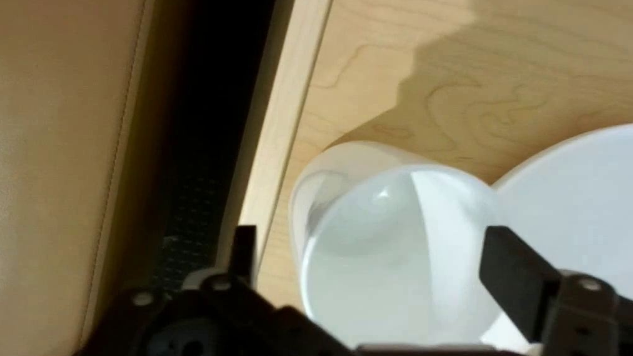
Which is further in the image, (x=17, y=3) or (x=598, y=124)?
(x=598, y=124)

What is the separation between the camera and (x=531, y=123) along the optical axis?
0.929 ft

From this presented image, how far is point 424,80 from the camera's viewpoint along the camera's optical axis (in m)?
0.267

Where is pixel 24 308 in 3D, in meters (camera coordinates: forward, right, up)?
(0.305, -0.203, -0.091)

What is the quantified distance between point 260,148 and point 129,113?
98 mm

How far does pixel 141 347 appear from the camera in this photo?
0.091 meters

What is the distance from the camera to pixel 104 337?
0.304ft

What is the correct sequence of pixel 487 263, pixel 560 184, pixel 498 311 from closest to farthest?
pixel 487 263 < pixel 498 311 < pixel 560 184

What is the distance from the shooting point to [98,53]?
27.9 centimetres

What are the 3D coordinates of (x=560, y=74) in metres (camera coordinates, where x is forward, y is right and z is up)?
(0.278, 0.141, 0.060)

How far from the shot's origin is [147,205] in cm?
44.8

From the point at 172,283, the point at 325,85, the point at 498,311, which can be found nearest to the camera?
the point at 498,311

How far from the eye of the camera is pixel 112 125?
0.290 m

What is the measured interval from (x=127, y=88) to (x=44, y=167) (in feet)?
0.245

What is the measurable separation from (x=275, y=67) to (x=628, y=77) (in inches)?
8.23

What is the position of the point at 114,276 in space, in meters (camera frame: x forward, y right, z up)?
(0.345, -0.157, -0.077)

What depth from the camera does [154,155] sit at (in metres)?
0.417

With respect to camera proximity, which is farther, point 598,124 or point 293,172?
point 598,124

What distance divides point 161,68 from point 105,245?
13.9cm

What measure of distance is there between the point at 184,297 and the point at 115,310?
0.061 ft

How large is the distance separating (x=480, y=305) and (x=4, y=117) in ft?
0.952

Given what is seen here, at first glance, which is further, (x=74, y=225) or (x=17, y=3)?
(x=74, y=225)

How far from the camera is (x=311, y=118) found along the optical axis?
0.263 meters
